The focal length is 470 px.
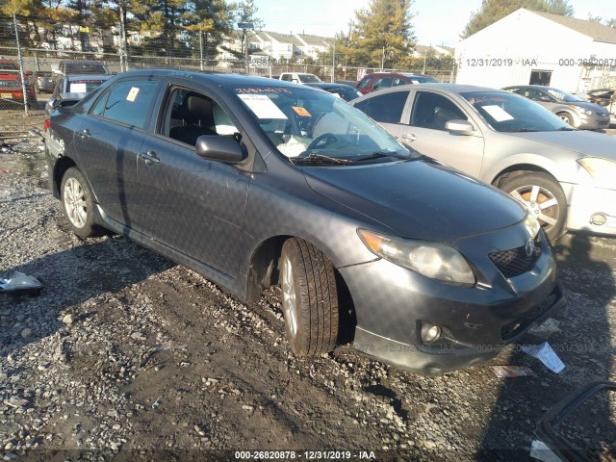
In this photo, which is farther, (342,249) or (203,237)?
(203,237)

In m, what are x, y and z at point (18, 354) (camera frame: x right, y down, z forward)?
(-1.74, 0.75, 2.81)

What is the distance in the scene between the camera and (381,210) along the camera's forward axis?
257cm

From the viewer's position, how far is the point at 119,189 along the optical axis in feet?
12.8

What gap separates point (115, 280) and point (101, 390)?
1.46m

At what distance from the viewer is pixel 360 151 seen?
3410 millimetres

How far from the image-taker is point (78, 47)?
94.4ft

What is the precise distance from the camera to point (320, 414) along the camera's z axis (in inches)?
96.8

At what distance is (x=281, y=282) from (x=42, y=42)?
28.3 m

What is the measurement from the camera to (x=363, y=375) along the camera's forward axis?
9.17ft

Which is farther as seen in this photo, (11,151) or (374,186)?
(11,151)

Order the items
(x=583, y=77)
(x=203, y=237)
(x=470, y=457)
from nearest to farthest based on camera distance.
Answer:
(x=470, y=457), (x=203, y=237), (x=583, y=77)

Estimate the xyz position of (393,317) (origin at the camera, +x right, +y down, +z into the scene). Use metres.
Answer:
(0.43, 0.44, 2.38)

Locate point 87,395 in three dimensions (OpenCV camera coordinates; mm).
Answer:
(-1183, 879, 2502)

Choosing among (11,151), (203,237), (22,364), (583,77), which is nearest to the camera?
(22,364)

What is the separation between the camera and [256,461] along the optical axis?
214cm

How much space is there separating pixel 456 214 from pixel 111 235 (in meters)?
3.57

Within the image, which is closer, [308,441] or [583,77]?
[308,441]

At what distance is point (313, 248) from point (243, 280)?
60 cm

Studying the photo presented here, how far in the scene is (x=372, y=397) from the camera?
261 centimetres

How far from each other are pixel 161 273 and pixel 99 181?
1010 millimetres

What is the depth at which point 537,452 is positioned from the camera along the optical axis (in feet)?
7.38

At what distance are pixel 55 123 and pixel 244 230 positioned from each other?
3.11m
